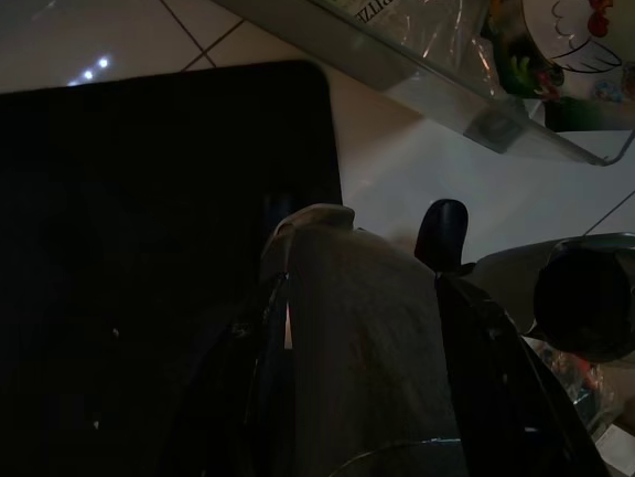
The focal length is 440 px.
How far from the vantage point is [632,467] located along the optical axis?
0.699 metres

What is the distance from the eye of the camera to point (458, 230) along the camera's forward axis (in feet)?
2.171

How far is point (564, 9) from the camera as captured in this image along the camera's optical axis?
206 mm

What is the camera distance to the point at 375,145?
2.064 ft

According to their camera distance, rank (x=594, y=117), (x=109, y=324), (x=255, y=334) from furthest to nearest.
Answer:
1. (x=109, y=324)
2. (x=594, y=117)
3. (x=255, y=334)

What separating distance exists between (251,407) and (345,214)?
244mm

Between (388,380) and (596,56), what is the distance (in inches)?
7.49

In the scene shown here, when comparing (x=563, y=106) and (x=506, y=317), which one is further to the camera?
(x=563, y=106)

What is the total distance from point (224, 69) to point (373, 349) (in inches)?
21.04

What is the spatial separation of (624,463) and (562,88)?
750 millimetres

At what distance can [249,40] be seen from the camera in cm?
58.0

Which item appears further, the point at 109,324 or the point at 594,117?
the point at 109,324

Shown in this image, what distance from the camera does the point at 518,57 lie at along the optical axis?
0.791 feet

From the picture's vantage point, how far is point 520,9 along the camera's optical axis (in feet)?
0.741

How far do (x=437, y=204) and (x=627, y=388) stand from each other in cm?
40.7

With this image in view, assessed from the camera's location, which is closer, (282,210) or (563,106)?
(563,106)

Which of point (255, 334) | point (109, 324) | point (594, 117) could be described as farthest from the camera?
point (109, 324)

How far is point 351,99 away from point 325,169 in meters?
0.103

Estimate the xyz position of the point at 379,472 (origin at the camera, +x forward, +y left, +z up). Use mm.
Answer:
(99, -14, -53)

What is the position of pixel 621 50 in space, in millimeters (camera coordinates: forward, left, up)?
(193, -138, 86)

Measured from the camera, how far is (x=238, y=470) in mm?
68

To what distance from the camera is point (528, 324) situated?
1.191 ft

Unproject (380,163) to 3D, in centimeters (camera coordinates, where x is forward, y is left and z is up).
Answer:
(63.6, -9.3, 10.8)
